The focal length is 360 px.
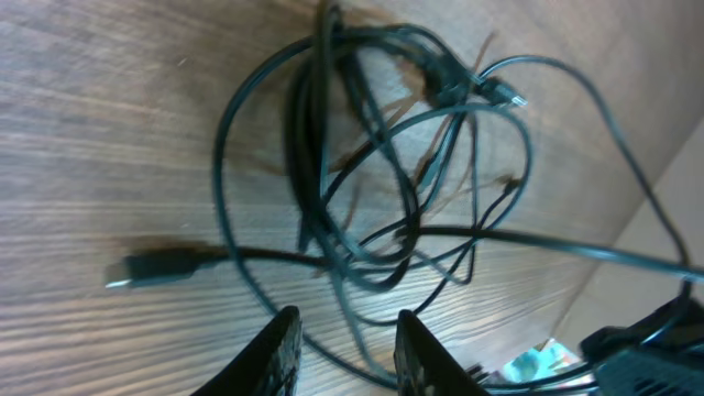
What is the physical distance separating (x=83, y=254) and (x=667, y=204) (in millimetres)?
909

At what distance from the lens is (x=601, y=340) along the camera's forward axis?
140 mm

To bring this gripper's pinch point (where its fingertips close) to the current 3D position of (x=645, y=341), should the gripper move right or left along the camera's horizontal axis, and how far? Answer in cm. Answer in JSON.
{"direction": "right", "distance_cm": 11.5}

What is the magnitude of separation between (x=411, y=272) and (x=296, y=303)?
102 mm

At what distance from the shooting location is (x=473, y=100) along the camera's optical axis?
21.3 centimetres

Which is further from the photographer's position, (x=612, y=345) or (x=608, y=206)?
(x=608, y=206)

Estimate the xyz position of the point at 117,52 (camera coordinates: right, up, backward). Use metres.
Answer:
(-0.068, 0.042, -0.102)

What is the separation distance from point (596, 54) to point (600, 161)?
0.590ft

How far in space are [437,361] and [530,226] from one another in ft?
1.18

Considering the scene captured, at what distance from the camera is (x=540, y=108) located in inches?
10.56

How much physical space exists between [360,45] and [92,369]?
17.5 centimetres

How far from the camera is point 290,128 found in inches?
5.84

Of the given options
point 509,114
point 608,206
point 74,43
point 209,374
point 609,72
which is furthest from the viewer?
point 608,206

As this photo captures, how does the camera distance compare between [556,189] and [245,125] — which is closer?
[245,125]

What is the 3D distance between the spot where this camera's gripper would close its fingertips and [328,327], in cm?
15.3

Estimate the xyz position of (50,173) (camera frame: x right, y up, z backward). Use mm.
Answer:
(-91, 8, -106)

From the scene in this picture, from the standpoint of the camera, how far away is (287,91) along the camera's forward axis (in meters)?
0.14

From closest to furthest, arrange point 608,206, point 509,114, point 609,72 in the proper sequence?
1. point 509,114
2. point 609,72
3. point 608,206

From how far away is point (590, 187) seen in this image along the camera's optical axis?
1.450ft

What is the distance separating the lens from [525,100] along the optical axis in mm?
248

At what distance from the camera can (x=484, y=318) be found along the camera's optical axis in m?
0.45

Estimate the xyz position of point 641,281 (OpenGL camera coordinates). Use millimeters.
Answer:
(585, -166, -714)

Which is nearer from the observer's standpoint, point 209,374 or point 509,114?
point 209,374

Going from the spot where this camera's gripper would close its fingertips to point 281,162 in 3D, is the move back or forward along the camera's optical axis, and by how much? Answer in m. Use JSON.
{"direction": "forward", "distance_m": 0.058}

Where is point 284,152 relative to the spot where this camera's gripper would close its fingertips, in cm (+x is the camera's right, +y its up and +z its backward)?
(-2.8, 5.4, -5.7)

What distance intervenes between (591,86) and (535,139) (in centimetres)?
7.6

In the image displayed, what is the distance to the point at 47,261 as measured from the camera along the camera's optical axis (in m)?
0.12
